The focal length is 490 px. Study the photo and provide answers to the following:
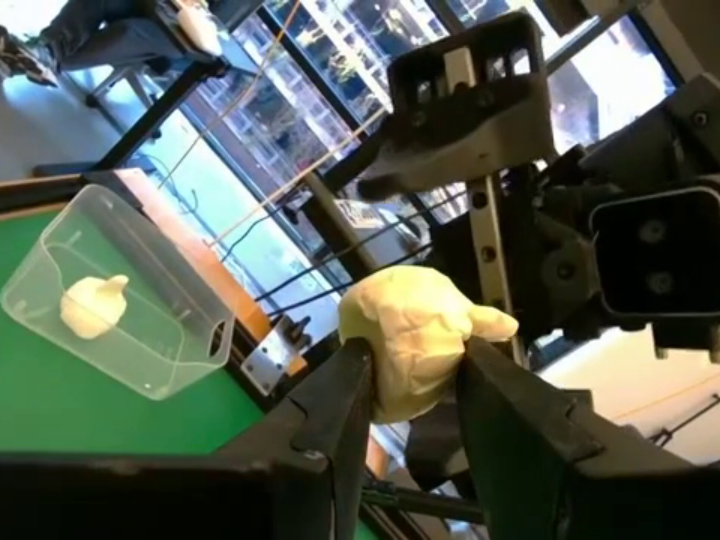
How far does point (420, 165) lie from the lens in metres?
0.168

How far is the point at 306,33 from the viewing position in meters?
2.793

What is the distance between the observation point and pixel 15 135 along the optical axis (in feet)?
5.866

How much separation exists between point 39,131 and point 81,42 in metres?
0.445

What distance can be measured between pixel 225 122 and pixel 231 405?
2722 mm

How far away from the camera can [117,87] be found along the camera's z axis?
2582mm

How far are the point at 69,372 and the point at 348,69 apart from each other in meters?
2.680

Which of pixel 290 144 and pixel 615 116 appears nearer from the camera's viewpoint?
pixel 615 116

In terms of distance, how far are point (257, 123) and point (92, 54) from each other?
100.9 centimetres

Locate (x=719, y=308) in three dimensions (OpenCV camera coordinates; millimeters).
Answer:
(119, 13, 161)

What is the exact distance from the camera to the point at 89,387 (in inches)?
17.10

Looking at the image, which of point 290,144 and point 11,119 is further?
point 290,144

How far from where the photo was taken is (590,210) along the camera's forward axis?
7.44 inches

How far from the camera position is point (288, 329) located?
2.429 feet

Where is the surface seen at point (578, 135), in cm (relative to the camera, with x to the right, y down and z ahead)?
(117.6, -72.4, 262.6)

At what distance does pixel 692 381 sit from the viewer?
283.1 centimetres

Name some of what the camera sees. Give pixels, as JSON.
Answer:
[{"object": "clear basket", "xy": [126, 306]}]

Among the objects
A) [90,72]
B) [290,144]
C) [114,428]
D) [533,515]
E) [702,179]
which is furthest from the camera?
[290,144]
